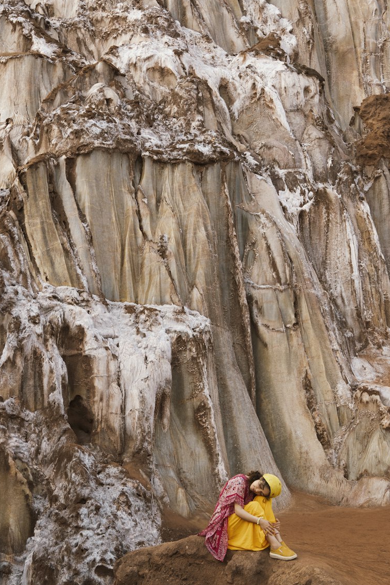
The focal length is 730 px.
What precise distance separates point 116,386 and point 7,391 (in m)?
1.70

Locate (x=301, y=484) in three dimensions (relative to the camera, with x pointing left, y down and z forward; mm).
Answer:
(-2141, 3857, 14662)

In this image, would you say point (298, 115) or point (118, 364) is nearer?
point (118, 364)

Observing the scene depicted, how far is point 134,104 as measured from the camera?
56.6 feet

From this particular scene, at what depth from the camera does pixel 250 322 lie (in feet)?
52.0

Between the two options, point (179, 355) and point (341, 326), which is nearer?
point (179, 355)

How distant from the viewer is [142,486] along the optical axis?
10585 millimetres

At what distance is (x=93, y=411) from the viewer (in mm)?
11726

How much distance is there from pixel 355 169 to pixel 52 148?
9.38 metres

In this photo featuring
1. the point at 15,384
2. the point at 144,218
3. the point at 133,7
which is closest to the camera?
the point at 15,384

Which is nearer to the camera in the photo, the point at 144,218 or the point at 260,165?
the point at 144,218

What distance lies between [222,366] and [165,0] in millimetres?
13869

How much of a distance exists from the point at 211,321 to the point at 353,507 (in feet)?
14.6

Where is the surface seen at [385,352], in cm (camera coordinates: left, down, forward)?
(-480, 151, 1826)

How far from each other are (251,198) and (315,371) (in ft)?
14.5

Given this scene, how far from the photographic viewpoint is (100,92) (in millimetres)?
17001

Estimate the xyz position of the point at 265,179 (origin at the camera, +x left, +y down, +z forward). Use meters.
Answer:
(-1.78, -2.83, 18.21)

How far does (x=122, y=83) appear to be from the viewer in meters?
18.8

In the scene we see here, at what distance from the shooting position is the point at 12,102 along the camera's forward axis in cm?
1927

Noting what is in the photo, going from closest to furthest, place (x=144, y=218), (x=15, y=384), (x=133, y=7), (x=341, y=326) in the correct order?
(x=15, y=384), (x=144, y=218), (x=341, y=326), (x=133, y=7)

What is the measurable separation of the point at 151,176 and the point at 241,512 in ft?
31.8

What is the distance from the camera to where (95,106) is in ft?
53.0

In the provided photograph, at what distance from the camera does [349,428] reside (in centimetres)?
1505
